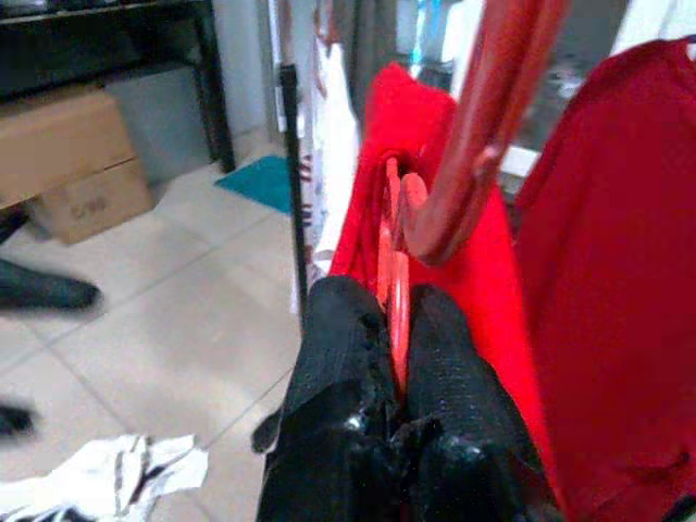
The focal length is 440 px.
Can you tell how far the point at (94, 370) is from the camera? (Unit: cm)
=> In this image, the depth of the point at (94, 370) is roughly 102.1 centimeters.
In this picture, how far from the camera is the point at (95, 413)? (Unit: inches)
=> In this image, the depth of the point at (95, 413) is roughly 36.9 inches.
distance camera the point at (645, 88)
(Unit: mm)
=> Measured from the camera, the point at (645, 88) is 409 millimeters away.
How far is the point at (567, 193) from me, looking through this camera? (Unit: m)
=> Measured from the camera, the point at (567, 193) is 0.529 meters away.
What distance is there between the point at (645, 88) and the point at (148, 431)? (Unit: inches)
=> Straight-line distance, the point at (645, 88) to the point at (148, 431): 39.4 inches.
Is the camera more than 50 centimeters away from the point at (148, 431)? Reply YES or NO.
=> YES
